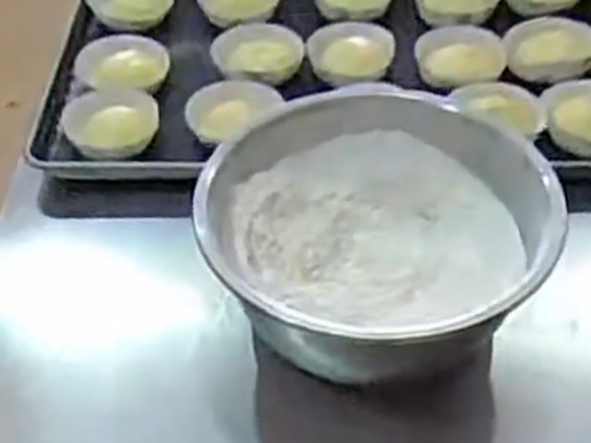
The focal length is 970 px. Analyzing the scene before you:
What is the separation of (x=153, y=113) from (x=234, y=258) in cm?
25.2

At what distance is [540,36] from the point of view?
107.3 cm

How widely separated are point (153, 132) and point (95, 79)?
13.7cm

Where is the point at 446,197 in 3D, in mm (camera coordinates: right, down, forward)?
(126, -20, 825)

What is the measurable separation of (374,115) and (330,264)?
0.459ft

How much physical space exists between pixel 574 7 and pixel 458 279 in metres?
0.48

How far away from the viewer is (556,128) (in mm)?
939

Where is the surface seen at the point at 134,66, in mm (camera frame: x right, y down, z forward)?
(-174, -167, 1038)

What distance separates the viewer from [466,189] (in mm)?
823

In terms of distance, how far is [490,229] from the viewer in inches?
31.88

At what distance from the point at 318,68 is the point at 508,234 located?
0.35 metres

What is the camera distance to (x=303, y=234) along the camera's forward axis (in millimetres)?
813

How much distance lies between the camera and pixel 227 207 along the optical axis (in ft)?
2.55

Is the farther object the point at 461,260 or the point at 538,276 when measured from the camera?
the point at 461,260

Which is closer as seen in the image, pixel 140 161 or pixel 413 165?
pixel 413 165

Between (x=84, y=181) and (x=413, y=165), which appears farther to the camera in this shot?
(x=84, y=181)

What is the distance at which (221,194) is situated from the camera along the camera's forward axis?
78.2 cm

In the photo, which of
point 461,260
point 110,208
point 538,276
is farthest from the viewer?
point 110,208

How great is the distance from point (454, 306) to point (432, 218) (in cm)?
7.9

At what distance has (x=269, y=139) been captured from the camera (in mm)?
828

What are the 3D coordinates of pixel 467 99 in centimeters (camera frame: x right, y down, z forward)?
(16.4, -11.7, 95.1)

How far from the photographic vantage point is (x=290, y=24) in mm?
1118

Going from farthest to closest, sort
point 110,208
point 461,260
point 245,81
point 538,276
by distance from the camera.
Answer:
point 245,81, point 110,208, point 461,260, point 538,276
